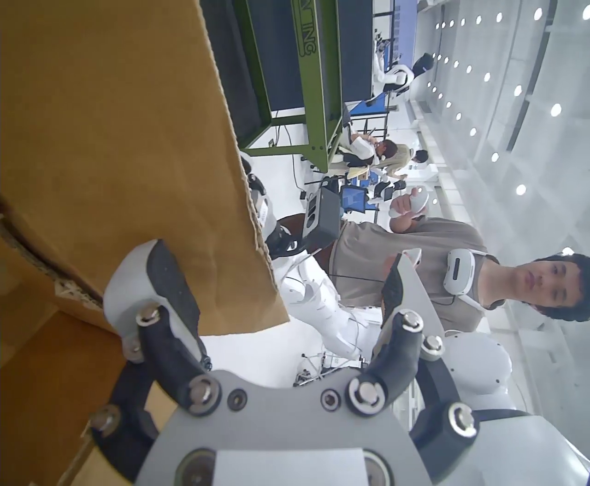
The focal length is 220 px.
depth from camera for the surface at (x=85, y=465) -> 12.7 cm, roughly.
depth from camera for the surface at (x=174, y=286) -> 9.7 cm, roughly.
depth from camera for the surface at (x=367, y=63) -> 90.3 cm, roughly.
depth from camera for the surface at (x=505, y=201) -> 408.1 cm, roughly.
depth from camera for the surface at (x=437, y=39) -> 530.4 cm, roughly.
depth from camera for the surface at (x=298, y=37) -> 52.0 cm, roughly.
